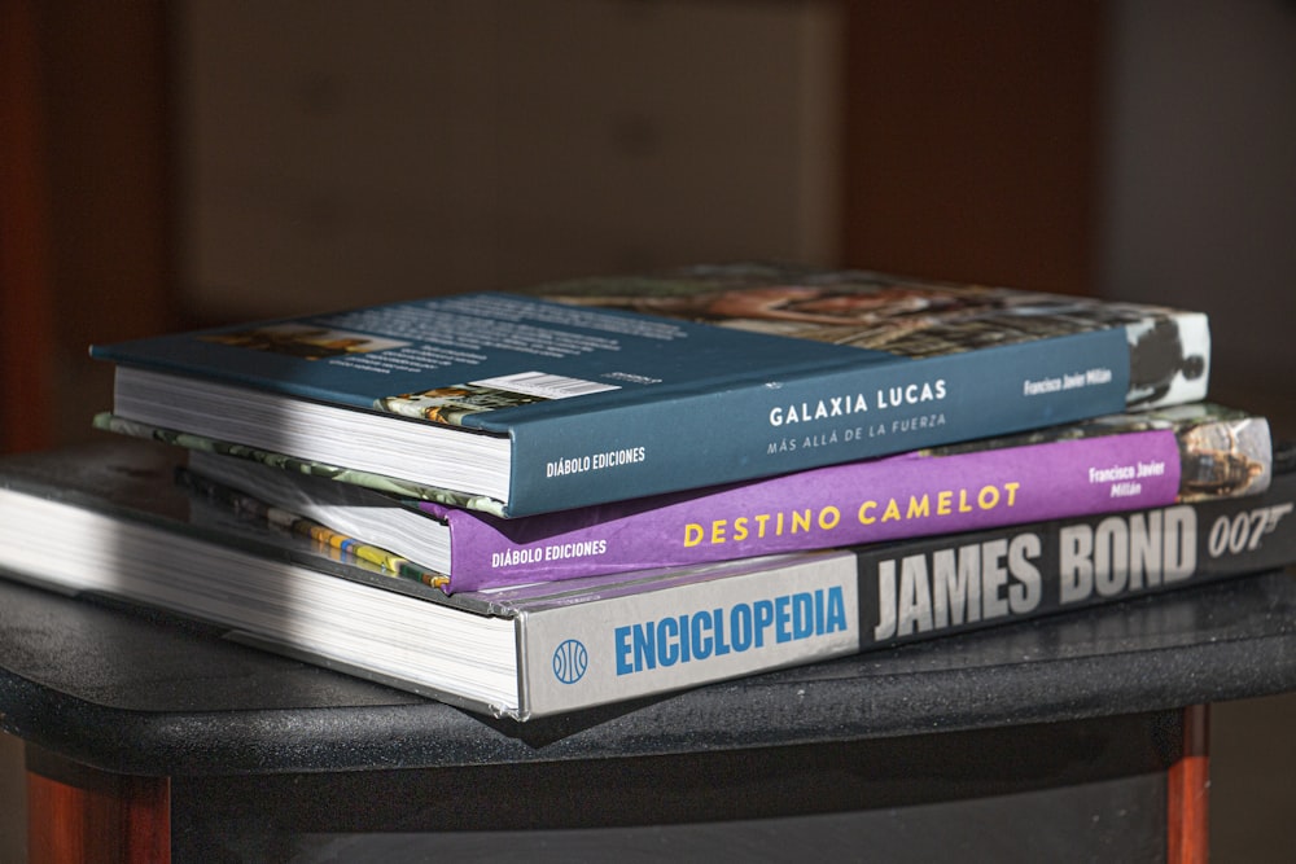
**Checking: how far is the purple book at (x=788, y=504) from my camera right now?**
approx. 59.8 cm

